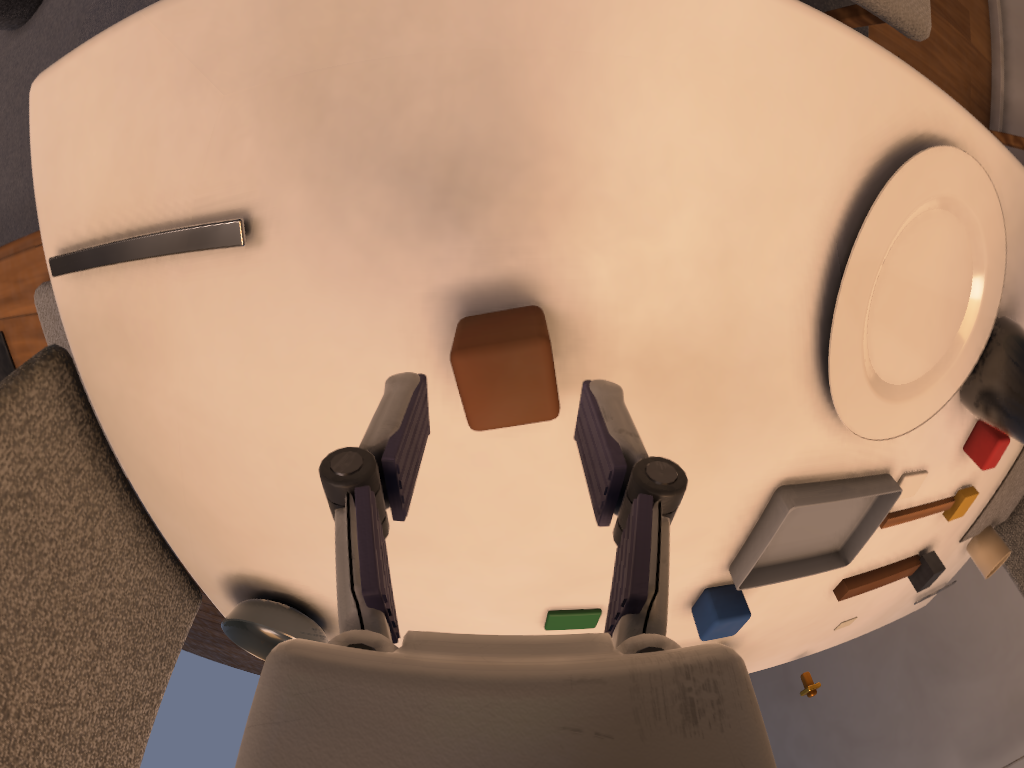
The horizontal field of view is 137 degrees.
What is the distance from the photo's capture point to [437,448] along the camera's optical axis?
11.52 inches

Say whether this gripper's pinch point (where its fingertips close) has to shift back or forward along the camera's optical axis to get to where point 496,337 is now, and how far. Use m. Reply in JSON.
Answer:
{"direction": "forward", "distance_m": 0.070}

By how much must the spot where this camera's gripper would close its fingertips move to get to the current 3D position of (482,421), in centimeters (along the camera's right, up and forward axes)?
(-1.3, -0.5, 8.4)

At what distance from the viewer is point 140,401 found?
0.883ft

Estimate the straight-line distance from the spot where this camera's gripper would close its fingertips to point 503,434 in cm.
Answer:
15.3

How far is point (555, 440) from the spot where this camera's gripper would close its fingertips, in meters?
0.160

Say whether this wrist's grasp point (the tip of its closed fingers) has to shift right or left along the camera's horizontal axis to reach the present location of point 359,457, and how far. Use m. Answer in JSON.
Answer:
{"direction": "left", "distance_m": 0.035}

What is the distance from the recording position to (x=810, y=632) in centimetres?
55.0

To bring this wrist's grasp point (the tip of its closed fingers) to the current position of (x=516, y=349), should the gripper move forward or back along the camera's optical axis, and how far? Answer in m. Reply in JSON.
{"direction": "forward", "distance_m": 0.064}

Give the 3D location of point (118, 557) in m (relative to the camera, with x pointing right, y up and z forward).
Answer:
(-0.452, -0.199, 0.312)

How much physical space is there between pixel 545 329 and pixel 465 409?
0.189 ft

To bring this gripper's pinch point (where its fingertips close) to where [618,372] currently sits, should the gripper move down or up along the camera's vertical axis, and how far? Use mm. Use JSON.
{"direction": "up", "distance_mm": 21}

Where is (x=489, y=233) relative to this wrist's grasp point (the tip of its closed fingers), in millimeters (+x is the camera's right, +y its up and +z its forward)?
(-9, 95, 82)

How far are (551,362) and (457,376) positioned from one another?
4.6 centimetres

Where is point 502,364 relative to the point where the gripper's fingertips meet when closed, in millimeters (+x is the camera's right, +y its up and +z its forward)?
(-2, 24, 67)

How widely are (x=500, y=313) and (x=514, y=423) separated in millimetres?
61

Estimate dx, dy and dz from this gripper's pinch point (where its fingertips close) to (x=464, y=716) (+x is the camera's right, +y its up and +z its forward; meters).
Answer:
(-0.003, -0.026, -0.095)

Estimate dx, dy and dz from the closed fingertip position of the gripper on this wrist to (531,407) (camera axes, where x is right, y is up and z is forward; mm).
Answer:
(13, 2, 80)

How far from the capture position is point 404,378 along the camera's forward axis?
0.133m

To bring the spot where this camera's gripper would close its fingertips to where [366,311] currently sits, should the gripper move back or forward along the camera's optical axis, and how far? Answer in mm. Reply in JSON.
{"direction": "forward", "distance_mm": 103}
